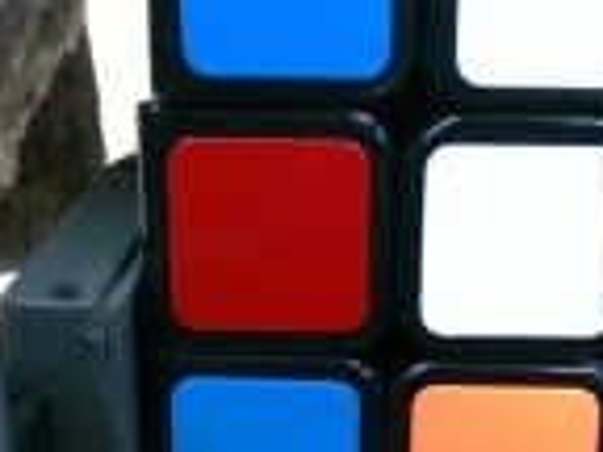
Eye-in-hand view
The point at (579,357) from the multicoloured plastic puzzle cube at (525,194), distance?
0.6 inches
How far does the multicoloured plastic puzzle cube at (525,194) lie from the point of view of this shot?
2.9 inches
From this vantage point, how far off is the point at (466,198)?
2.9 inches
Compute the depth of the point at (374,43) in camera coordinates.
2.8 inches
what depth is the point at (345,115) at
2.9 inches
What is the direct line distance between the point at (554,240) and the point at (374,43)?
0.9 inches
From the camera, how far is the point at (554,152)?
2.9 inches
